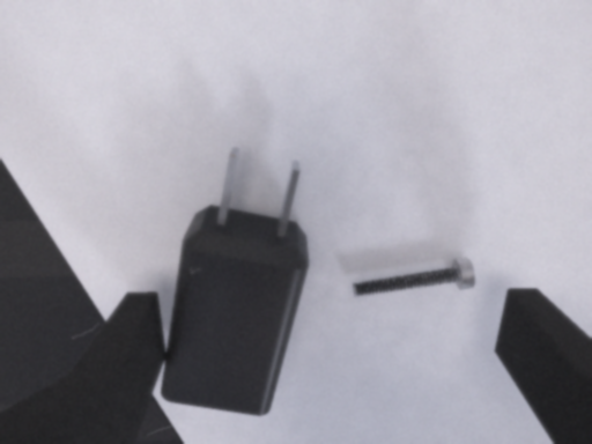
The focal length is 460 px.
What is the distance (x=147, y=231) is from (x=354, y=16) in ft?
0.22

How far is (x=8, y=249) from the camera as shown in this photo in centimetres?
11.2

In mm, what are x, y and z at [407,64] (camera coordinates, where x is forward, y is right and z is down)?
(97, 23, -33)

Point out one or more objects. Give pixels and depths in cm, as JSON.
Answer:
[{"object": "plug", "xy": [235, 304], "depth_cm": 9.5}, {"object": "bolt", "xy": [449, 274], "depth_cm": 11.1}]

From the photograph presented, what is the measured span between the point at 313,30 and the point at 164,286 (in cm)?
7.0

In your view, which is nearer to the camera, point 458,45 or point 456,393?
point 458,45

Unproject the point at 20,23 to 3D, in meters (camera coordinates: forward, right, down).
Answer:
(0.092, -0.055, -0.040)

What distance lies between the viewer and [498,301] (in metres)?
0.12

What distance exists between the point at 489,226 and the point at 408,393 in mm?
54

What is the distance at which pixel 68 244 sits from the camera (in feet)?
0.36

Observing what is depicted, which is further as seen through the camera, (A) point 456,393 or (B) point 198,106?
(A) point 456,393

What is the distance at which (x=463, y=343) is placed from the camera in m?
0.12

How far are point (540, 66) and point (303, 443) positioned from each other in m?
0.12

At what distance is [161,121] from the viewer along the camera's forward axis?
0.10m

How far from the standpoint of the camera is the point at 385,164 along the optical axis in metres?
0.10

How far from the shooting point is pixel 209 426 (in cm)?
13.5

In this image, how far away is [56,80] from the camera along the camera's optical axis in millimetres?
97
